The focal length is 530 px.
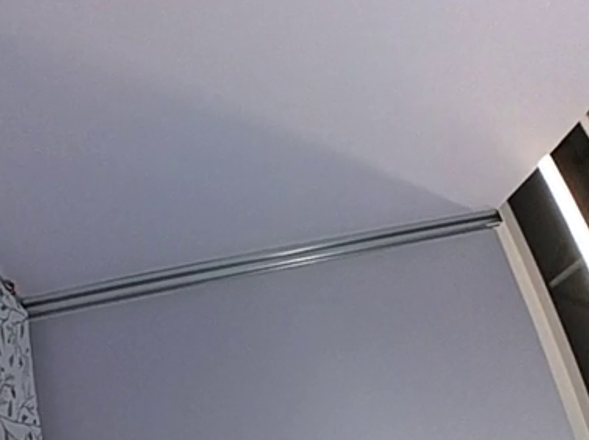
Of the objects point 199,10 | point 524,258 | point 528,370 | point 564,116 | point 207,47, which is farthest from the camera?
point 524,258

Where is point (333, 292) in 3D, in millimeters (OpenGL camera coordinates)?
(71, -133, -965)

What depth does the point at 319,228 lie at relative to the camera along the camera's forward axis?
0.936 meters

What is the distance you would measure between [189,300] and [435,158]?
0.482 m

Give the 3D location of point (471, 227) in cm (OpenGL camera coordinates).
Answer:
(36.6, -1.1, -106.7)

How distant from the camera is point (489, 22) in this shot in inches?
22.40

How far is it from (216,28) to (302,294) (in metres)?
0.570

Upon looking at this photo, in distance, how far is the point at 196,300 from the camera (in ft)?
3.022

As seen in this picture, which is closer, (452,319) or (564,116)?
(564,116)

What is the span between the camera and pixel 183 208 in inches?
29.84

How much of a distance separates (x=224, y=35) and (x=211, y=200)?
0.305 meters

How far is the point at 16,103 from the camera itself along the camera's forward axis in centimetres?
48.4

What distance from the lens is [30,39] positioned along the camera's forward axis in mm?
426

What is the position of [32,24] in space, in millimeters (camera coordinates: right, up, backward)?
(-231, 177, -413)

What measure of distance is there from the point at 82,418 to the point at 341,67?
2.169 feet

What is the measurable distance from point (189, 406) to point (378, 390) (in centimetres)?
32.5

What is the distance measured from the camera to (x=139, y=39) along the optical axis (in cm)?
47.4

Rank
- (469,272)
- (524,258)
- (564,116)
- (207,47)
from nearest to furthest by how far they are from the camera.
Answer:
(207,47), (564,116), (469,272), (524,258)

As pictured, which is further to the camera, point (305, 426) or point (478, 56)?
point (305, 426)

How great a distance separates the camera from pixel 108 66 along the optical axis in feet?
1.598

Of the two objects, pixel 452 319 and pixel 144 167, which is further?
pixel 452 319

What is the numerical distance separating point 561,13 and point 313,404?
0.703 meters

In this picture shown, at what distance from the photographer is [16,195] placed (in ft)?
1.999
